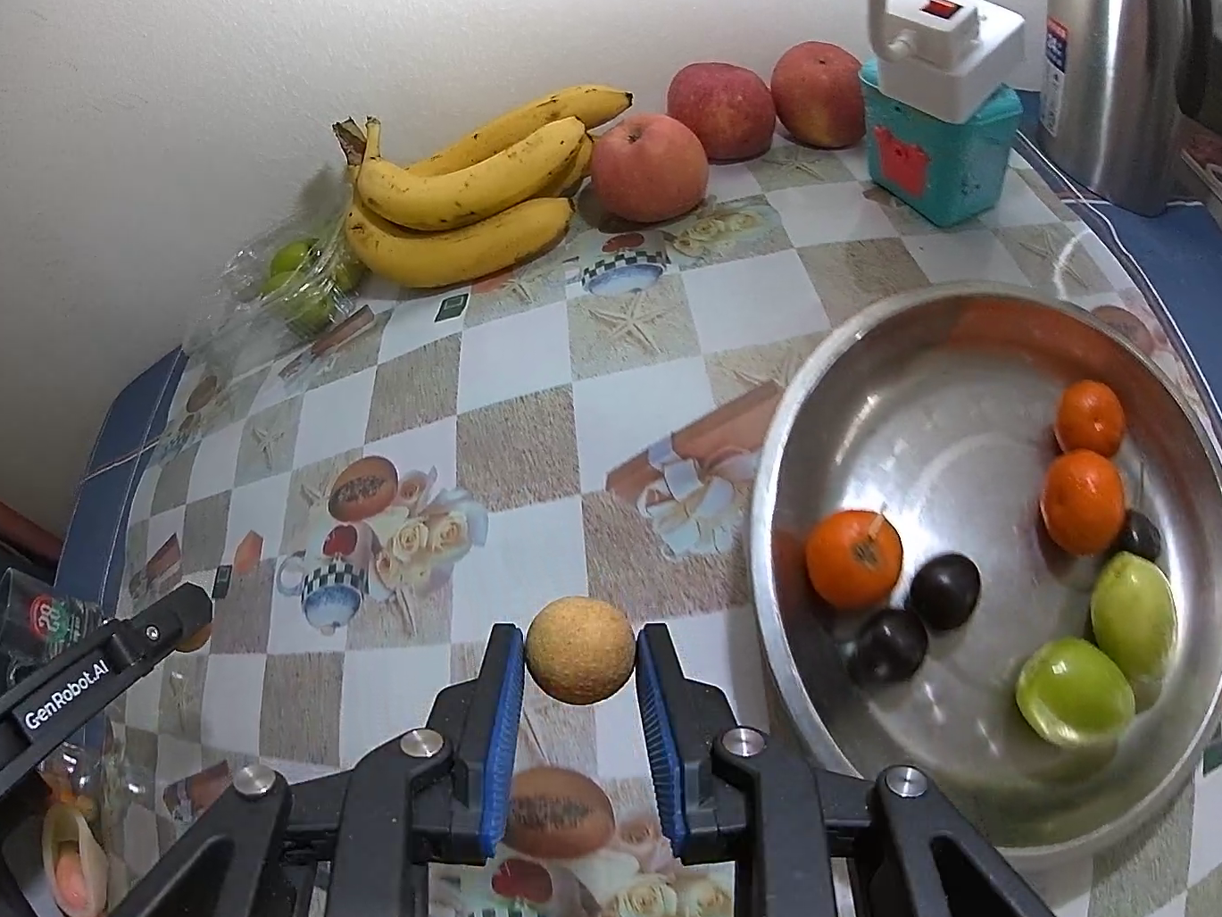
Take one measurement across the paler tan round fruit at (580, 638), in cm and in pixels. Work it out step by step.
Actual size ≈ 2.5 cm
Edge pixels: (580, 596), (580, 705)
Size in pixels = 705 - 596 = 109 px
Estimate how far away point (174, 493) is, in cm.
37.7
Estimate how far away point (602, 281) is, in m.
0.296
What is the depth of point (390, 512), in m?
0.284
